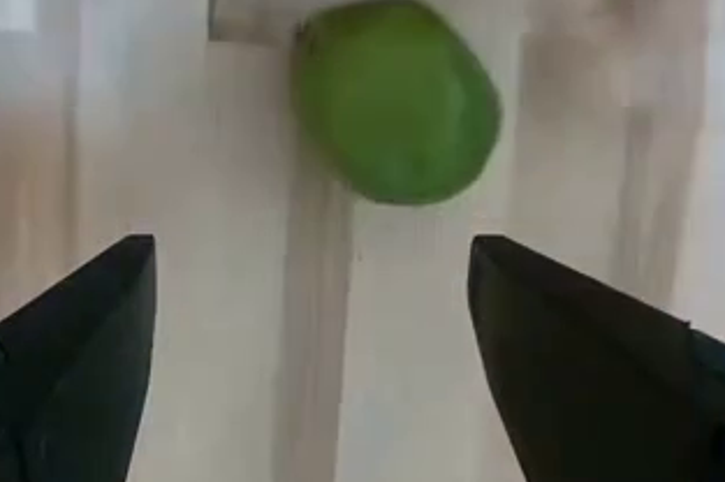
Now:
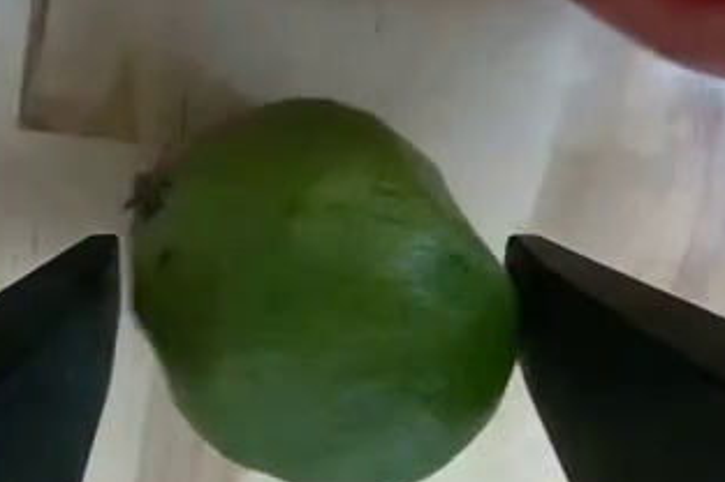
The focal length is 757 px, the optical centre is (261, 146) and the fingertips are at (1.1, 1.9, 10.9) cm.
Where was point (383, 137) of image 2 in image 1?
[410, 8]
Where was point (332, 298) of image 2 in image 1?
[389, 69]
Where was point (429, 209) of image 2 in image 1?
[435, 32]
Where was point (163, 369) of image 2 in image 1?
[304, 134]
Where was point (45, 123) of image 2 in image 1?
[223, 37]
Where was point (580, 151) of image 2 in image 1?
[540, 40]
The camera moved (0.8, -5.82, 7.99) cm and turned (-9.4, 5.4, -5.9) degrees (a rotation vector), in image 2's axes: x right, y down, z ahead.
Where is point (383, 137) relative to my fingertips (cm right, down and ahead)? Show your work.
In image 1: (410, 8)
Lens distortion: small
With the camera's turn undone = (410, 8) rotated by (9.4, -5.4, 5.9) degrees = (362, -109)
Disparity in y = -109 - 137 = -246 px
Pixels from centre = -109 - 146 = -255 px
Depth = (focal length * move down - pixels from centre * move ahead) / disparity = (757 * (-5.82) - (-255) * 7.99) / (-246) = (-4405.74 - (-2037.45)) / (-246) = -2368.29 / (-246) = 9.6 cm
Right of the camera = (x - centre x) * depth / focal length = (383 - 261) * 9.6 / 757 = 1.5 cm
Down from the camera = (y - centre y) * depth / focal length = (137 - 146) * 9.6 / 757 = -0.1 cm
From the fingertips = (right, down, depth) - fingertips = (1.5, -0.1, 9.6) - (1.1, 1.9, 10.9) = (0.4, -2.0, -1.3) cm
If I closed now, would that point be between the fingertips? no
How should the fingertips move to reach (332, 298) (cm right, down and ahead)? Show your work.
In image 1: (389, 69)
Lens distortion: small
With the camera's turn undone = (389, 69) rotated by (9.4, -5.4, 5.9) degrees = (333, -48)
Disparity in y = -48 - 298 = -346 px
Pixels from centre = -48 - 146 = -194 px
Depth = (focal length * move down - pixels from centre * move ahead) / disparity = (757 * (-5.82) - (-194) * 7.99) / (-346) = (-4405.74 - (-1550.06)) / (-346) = -2855.68 / (-346) = 8.3 cm
Right of the camera = (x - centre x) * depth / focal length = (332 - 261) * 8.3 / 757 = 0.8 cm
Down from the camera = (y - centre y) * depth / focal length = (298 - 146) * 8.3 / 757 = 1.7 cm
From the fingertips = (right, down, depth) - fingertips = (0.8, 1.7, 8.3) - (1.1, 1.9, 10.9) = (-0.3, -0.2, -2.6) cm
If I closed now, would that point be between the fingertips? maybe
